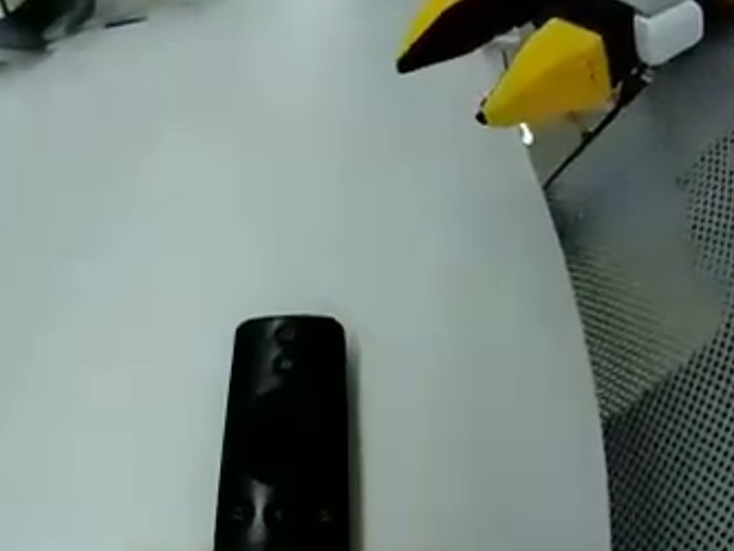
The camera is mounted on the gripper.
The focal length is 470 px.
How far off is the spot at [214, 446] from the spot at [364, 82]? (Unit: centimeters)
about 27.3 cm
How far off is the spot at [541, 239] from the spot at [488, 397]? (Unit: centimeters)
about 9.9 cm
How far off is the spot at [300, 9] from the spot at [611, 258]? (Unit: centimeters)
about 40.4 cm
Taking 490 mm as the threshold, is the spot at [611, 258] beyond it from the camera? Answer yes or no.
no
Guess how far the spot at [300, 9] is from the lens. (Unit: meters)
about 0.441 m
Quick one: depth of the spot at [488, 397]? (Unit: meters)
about 0.165 m
